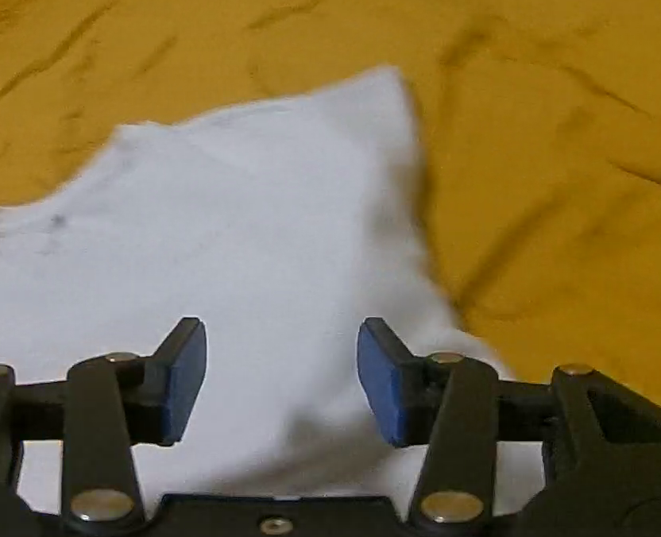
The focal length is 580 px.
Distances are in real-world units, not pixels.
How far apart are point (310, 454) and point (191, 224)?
180 mm

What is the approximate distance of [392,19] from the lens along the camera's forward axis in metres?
0.39

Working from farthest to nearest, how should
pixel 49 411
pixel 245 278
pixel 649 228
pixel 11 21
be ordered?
pixel 11 21, pixel 245 278, pixel 649 228, pixel 49 411

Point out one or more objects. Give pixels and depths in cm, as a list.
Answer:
- shirt (195, 241): 33.4 cm

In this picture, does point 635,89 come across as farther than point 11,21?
No

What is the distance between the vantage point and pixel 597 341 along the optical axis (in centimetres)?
20.0

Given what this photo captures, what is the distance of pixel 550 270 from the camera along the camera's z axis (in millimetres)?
228

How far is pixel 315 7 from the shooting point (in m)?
0.46

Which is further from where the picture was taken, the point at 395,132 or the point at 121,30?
the point at 121,30

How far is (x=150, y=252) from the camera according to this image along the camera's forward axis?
34.6 cm

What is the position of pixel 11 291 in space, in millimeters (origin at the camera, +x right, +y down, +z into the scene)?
(-231, 22, 385)

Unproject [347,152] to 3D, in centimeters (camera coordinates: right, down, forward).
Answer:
(1.0, -6.3, 31.8)

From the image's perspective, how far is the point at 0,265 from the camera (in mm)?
416

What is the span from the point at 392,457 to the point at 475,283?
0.08m

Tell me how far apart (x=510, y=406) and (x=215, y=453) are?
16.2 cm

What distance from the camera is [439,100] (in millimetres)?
315

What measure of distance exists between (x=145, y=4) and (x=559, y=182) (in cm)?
63.8

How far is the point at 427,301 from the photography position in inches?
9.26
